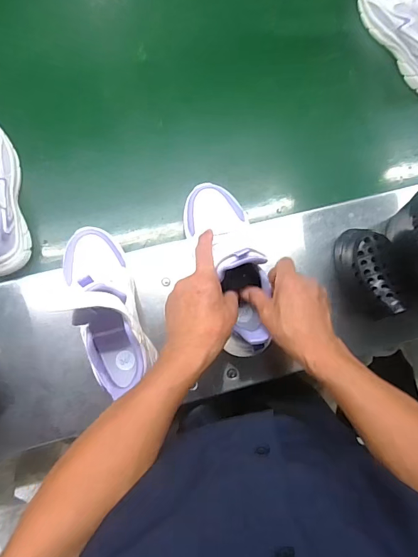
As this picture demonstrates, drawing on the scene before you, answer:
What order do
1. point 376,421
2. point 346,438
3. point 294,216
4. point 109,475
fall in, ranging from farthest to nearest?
point 294,216 > point 346,438 > point 376,421 > point 109,475

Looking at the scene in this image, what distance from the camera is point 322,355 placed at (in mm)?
417

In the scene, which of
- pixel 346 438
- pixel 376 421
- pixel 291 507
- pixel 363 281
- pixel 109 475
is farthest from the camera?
pixel 363 281

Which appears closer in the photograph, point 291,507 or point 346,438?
point 291,507

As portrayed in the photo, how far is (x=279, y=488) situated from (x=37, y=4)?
74.9cm

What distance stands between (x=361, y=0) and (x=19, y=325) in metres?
0.748

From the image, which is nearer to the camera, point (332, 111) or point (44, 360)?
point (44, 360)

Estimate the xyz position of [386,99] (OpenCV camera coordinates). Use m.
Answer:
(0.302, -0.303, 0.672)

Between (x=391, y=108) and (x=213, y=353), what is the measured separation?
546mm

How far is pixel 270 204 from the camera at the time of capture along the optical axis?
2.084ft

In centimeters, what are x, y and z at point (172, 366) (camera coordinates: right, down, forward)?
(-3.6, 8.7, 38.8)

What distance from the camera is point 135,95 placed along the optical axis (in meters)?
0.637

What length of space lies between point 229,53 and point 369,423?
22.72 inches

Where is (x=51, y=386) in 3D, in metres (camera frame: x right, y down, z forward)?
(-0.224, 0.155, 0.560)

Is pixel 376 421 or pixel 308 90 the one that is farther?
pixel 308 90

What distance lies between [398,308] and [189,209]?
30.7cm

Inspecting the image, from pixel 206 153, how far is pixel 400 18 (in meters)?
0.367

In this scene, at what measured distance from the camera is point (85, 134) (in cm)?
62.8

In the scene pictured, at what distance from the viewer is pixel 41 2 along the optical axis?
24.89 inches

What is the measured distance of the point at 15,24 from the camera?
24.57 inches

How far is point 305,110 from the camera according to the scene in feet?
2.174

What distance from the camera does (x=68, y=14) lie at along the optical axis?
2.092 feet

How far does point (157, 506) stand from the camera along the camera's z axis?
27.8cm
